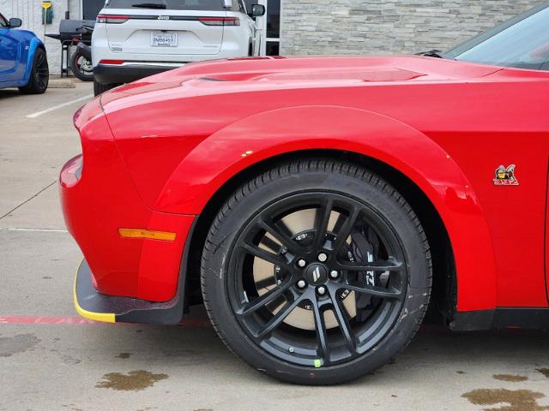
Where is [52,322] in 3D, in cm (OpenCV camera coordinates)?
(-98, 52, 406)

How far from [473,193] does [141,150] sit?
114cm

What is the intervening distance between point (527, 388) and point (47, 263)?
2.81 m

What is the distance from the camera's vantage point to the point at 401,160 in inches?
121

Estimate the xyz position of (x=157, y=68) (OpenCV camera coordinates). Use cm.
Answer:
(-134, -157, 1055)

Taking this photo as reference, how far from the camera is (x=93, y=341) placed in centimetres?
380

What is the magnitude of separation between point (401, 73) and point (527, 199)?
0.73 metres

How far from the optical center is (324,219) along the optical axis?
317cm

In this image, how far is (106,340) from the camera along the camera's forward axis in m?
3.81

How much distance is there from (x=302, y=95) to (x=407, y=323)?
874 millimetres

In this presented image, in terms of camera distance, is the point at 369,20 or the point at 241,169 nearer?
the point at 241,169

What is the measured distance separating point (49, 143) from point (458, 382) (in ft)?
22.5

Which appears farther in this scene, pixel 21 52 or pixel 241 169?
pixel 21 52

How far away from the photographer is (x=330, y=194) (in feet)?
10.3

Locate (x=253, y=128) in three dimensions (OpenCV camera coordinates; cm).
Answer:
(-7, -26, 313)

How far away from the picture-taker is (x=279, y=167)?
317 cm

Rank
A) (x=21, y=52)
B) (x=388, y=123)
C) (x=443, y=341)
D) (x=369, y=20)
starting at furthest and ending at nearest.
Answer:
(x=369, y=20), (x=21, y=52), (x=443, y=341), (x=388, y=123)

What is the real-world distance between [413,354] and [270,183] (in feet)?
3.35

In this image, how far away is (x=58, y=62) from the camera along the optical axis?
19438mm

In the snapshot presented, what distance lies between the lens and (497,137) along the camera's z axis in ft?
10.1

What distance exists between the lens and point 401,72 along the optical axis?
139 inches

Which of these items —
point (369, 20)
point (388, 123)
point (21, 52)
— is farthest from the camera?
point (369, 20)
